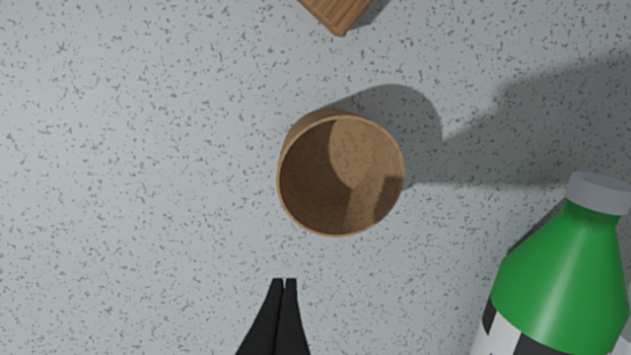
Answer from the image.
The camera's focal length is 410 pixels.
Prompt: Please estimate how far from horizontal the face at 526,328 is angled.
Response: About 57 degrees

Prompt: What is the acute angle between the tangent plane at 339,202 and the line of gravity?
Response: About 7 degrees

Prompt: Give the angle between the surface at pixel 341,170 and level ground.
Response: About 0 degrees

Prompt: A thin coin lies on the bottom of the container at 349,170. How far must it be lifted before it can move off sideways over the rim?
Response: About 3.8 centimetres

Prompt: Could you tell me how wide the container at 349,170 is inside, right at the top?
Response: About 5.9 centimetres

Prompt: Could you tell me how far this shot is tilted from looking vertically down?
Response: About 22 degrees

